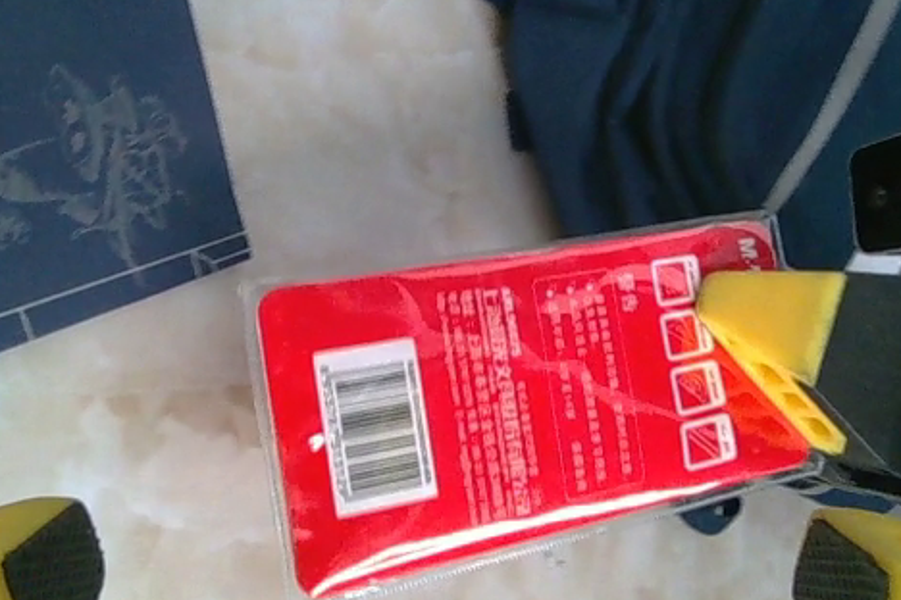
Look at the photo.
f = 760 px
### How far forward of the tool tip is the glossy red packet located at <511, 424>, along the tool axis?
approx. 9.6 centimetres

### Please report the left/right offset of the glossy red packet located at <511, 424> from the gripper.
1.8 centimetres right

